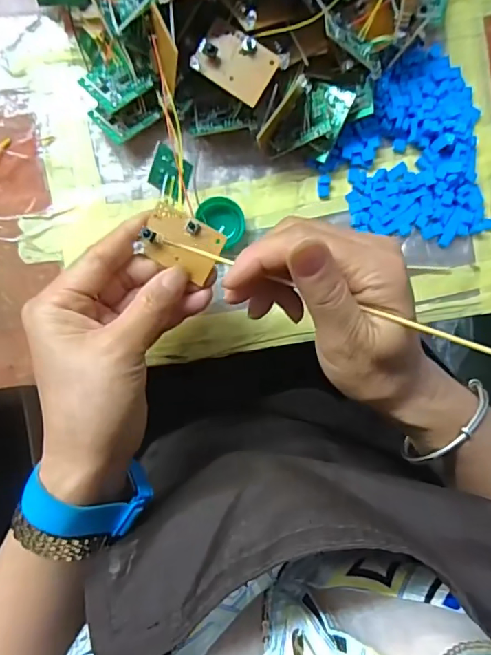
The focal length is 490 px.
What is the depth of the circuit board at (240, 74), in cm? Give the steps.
Edge pixels: (202, 40), (268, 84)
Real size ≈ 4.6 cm
Size in the image = √((268 - 202)² + (84 - 40)²) = 79 px
Distance from the camera = focal length · real size / size in the image = 490 · 4.6 / 79 = 28.5 cm
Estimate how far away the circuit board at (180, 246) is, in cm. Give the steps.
Edge pixels: (146, 219), (221, 262)
Real size ≈ 4.7 cm
Size in the image = √((221 - 146)² + (262 - 219)²) = 86 px
Distance from the camera = focal length · real size / size in the image = 490 · 4.7 / 86 = 26.8 cm
